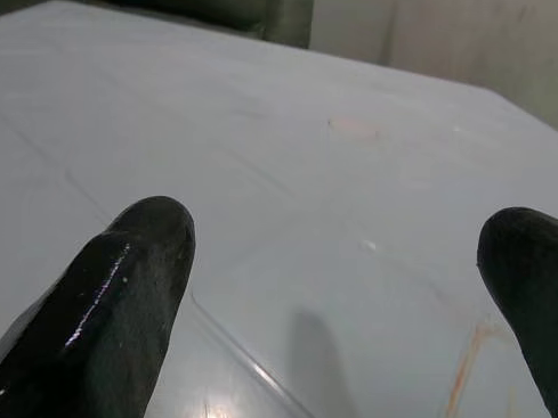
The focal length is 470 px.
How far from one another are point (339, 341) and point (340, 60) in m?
0.663

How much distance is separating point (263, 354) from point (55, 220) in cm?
11.8

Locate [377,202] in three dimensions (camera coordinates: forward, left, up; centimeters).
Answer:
(31.4, -6.8, 0.5)

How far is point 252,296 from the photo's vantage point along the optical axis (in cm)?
20.3

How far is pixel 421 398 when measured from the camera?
172 mm

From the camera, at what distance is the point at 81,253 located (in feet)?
0.241

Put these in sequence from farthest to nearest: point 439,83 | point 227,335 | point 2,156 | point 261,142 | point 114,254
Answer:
1. point 439,83
2. point 261,142
3. point 2,156
4. point 227,335
5. point 114,254

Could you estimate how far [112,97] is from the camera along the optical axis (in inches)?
15.29

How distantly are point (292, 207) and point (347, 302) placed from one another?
0.274 feet

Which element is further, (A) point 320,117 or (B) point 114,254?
(A) point 320,117

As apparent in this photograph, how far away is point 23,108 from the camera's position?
32.7 centimetres

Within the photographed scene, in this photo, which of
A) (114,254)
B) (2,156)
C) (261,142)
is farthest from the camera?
(261,142)

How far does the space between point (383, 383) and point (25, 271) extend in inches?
5.68

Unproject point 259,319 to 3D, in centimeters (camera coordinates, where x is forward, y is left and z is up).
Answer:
(19.1, 0.7, -4.5)

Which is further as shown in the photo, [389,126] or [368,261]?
[389,126]

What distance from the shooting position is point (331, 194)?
31.0cm

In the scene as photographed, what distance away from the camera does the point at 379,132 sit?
46.2 cm

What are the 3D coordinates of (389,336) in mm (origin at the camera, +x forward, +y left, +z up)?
(198, -47, -54)

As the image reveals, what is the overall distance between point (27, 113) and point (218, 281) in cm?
20.9

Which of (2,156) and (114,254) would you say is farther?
(2,156)

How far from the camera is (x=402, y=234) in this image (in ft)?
0.918

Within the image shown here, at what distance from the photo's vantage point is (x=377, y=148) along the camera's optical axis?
1.368ft

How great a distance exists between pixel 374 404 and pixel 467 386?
4.3cm
